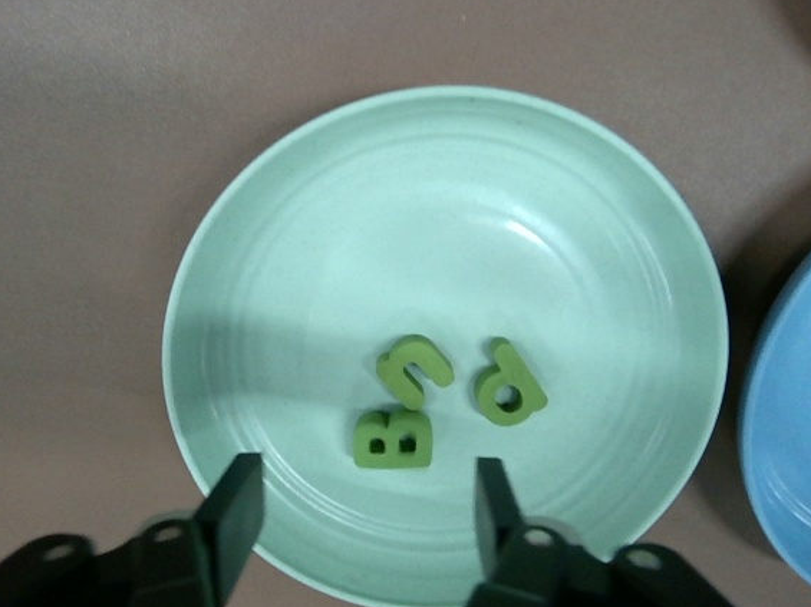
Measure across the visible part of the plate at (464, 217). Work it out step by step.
True size ≈ 19.1 cm
Opposite edges: (179, 441), (706, 245)
Size in the image = √((706 - 179)² + (441 - 245)²) = 562 px
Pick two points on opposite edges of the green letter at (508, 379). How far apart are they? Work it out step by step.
True size ≈ 2.3 cm
Opposite edges: (476, 401), (527, 367)
Size in the image = √((527 - 476)² + (401 - 367)²) = 61 px
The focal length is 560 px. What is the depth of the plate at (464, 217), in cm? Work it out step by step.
Distance = focal length × true size / size in the image = 560 × 19.1 / 562 = 19.0 cm
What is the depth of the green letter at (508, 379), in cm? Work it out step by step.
Distance = focal length × true size / size in the image = 560 × 2.3 / 61 = 21.1 cm
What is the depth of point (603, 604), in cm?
10.1
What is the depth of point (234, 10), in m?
0.187
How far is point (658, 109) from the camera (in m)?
0.198
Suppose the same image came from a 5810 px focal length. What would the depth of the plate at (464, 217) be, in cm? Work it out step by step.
Distance = focal length × true size / size in the image = 5810 × 19.1 / 562 = 197.5 cm
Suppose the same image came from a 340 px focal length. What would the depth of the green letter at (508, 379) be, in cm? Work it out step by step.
Distance = focal length × true size / size in the image = 340 × 2.3 / 61 = 12.8 cm
